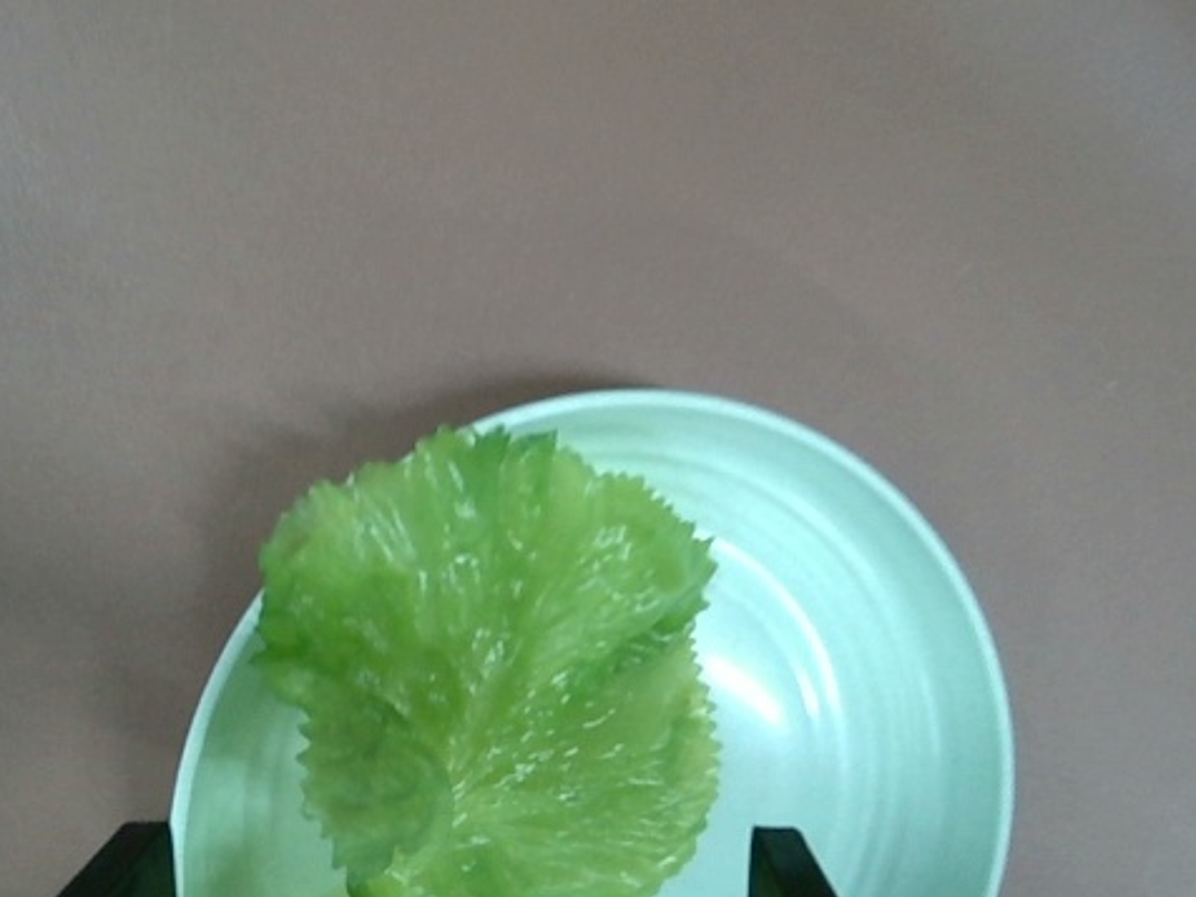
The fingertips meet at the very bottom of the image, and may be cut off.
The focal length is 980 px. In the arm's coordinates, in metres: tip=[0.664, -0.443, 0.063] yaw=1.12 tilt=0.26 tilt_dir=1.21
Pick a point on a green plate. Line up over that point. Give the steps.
Green plate: at (870, 679)
Spot straight below the gripper: (435, 823)
Offset right in the image: about 0.113 m
Offset up in the image: about 0.014 m
Image right, in the arm's axes = (cos(yaw), sin(yaw)) = (cos(1.12), sin(1.12)) = (0.436, 0.900)
Image up, in the arm's axes = (-sin(yaw), cos(yaw)) = (-0.900, 0.436)
Move = offset right * image right + offset up * image up = 0.113 * (0.436, 0.900) + 0.014 * (-0.900, 0.436) = (0.037, 0.108) m
Target = tip + move = (0.664, -0.443) + (0.037, 0.108) = (0.701, -0.335) m
Distance to move = sqrt(0.037^2 + 0.108^2) = 0.114 m
Lined up before moving (within 0.02 m)? 0.114 >= 0.02, so no
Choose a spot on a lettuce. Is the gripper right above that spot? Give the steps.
Lettuce: at (488, 679)
Spot straight below the gripper: (435, 823)
Offset right in the image: about 0.013 m
Offset up in the image: about 0.026 m
Image right, in the arm's axes = (cos(yaw), sin(yaw)) = (cos(1.12), sin(1.12)) = (0.436, 0.900)
Image up, in the arm's axes = (-sin(yaw), cos(yaw)) = (-0.900, 0.436)
Move = offset right * image right + offset up * image up = 0.013 * (0.436, 0.900) + 0.026 * (-0.900, 0.436) = (-0.018, 0.023) m
Target = tip + move = (0.664, -0.443) + (-0.018, 0.023) = (0.646, -0.420) m
Distance to move = sqrt((-0.018)^2 + 0.023^2) = 0.029 m
Lined up (within 0.02 m)? 0.029 >= 0.02, so no
